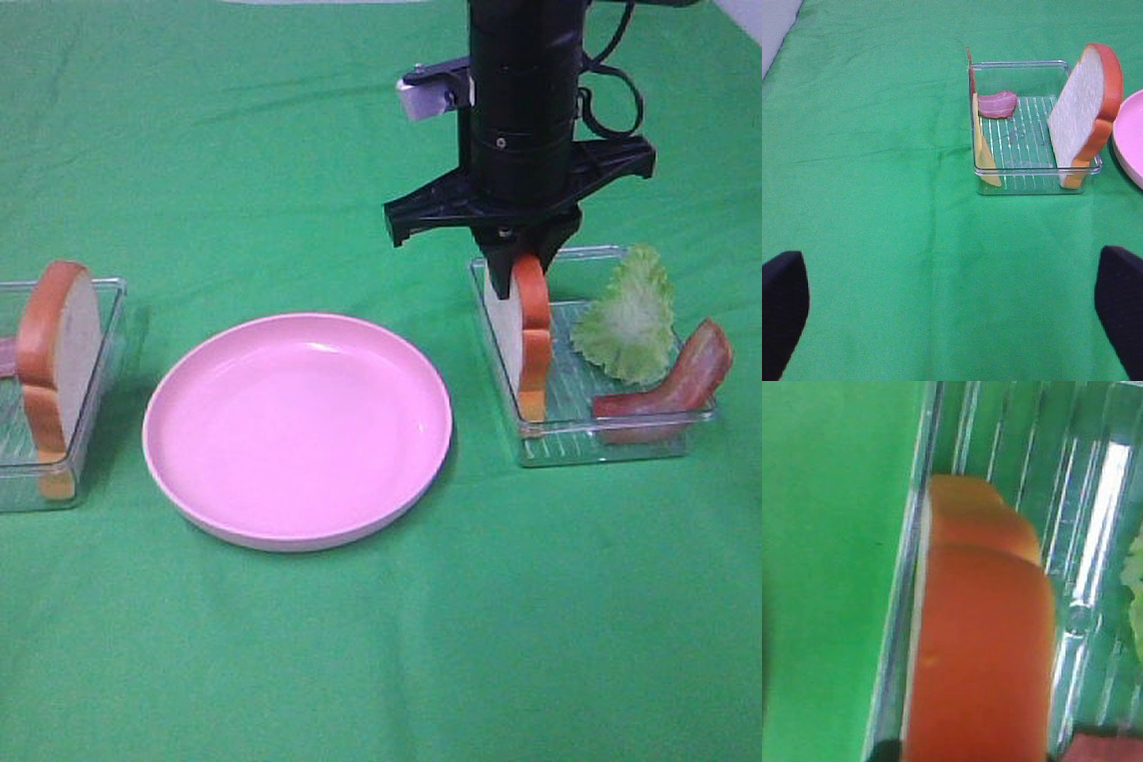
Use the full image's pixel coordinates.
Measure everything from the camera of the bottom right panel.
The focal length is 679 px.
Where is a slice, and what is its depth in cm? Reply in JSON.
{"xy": [976, 723], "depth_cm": 8.4}
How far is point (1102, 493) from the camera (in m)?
0.220
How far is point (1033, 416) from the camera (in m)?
0.211
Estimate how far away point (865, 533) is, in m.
0.210
